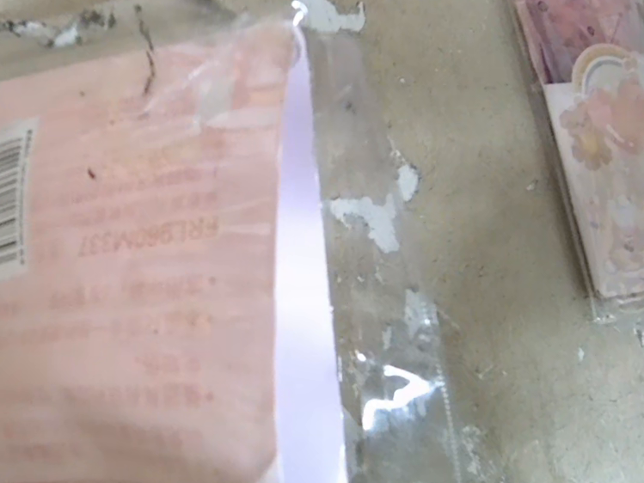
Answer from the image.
Operator: how much further back is the spot at <438, 302> compared to the black-and-white striped barcode seen at <5, 198>
I need it in meters.
Robot: 0.093
Operator: What is the distance between the camera and the spot at <412, 244> (meters)?
Robot: 0.198
Operator: What's the camera depth reading for the spot at <473, 408> (meters)?
Robot: 0.195
Operator: Which one is more distant from the lens: the spot at <373, 152> or the spot at <407, 0>?
Robot: spot at <407, 0>
